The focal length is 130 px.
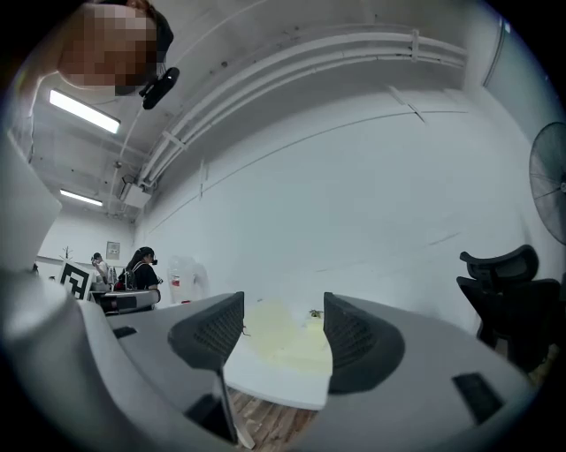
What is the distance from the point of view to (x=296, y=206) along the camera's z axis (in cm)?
92.9

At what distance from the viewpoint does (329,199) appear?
0.840 meters

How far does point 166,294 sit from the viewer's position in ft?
5.092

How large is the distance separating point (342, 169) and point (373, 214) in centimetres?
36.2

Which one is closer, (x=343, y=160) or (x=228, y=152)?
(x=343, y=160)

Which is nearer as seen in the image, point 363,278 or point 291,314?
point 363,278

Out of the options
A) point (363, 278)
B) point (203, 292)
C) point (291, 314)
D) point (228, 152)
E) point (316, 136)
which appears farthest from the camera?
point (228, 152)

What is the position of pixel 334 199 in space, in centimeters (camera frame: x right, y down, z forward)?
(34.1, -17.6, 82.4)

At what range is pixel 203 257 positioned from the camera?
125.2 centimetres

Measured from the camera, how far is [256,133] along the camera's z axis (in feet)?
4.067

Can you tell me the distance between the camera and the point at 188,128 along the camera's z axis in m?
1.171

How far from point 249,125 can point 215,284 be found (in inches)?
69.20

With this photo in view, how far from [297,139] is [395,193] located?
860 mm

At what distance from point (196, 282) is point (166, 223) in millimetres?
1366

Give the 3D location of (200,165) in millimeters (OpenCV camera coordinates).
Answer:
(-1139, -860, 1595)

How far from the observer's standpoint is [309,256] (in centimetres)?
83.4

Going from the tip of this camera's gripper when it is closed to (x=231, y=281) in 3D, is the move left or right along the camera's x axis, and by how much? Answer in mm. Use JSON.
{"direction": "left", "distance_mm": 427}

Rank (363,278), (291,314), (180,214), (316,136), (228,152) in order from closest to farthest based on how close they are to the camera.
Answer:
(363,278)
(291,314)
(316,136)
(228,152)
(180,214)

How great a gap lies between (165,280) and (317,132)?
8.894 feet

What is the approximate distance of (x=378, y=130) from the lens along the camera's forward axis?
2.429ft

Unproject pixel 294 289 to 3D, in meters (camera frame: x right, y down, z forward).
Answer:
(0.084, 0.410, 0.832)

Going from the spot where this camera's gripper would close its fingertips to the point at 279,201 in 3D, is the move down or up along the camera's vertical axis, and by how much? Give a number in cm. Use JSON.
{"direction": "up", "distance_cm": 24.4}

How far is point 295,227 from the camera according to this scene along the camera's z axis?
90.5 centimetres

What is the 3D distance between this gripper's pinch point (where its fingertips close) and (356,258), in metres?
0.762

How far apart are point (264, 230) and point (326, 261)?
495 millimetres

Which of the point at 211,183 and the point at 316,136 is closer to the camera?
the point at 316,136

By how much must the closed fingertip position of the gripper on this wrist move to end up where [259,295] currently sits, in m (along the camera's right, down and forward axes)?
(-0.161, 0.457, 0.819)
